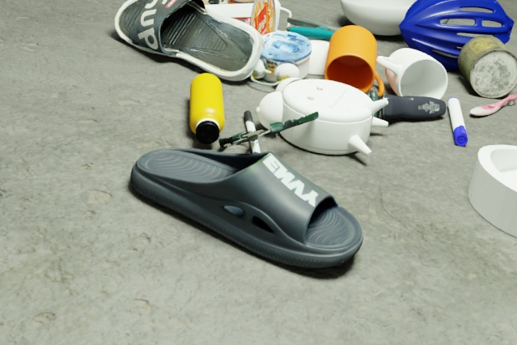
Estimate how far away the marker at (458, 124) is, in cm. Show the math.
Opposite edges: (452, 97), (462, 146)
Actual size across the view ≈ 7.6 cm
Size in the image = sqrt((462 - 452)^2 + (146 - 97)^2) = 50 px
Focal length ≈ 740 px
Depth = focal length * actual size / size in the image = 740 * 7.6 / 50 = 112.5 cm
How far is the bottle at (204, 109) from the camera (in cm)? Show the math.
Opposite edges: (207, 72), (206, 145)
Actual size across the view ≈ 9.4 cm
Size in the image = sqrt((207 - 206)^2 + (145 - 72)^2) = 73 px
Depth = focal length * actual size / size in the image = 740 * 9.4 / 73 = 95.3 cm
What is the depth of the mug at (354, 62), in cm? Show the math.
Opposite edges: (357, 25), (358, 89)
Actual size across the view ≈ 10.1 cm
Size in the image = sqrt((358 - 357)^2 + (89 - 25)^2) = 64 px
Depth = focal length * actual size / size in the image = 740 * 10.1 / 64 = 116.8 cm
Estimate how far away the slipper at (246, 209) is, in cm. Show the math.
Opposite edges: (149, 151), (355, 254)
Actual size across the view ≈ 23.8 cm
Size in the image = sqrt((355 - 149)^2 + (254 - 151)^2) = 230 px
Depth = focal length * actual size / size in the image = 740 * 23.8 / 230 = 76.6 cm
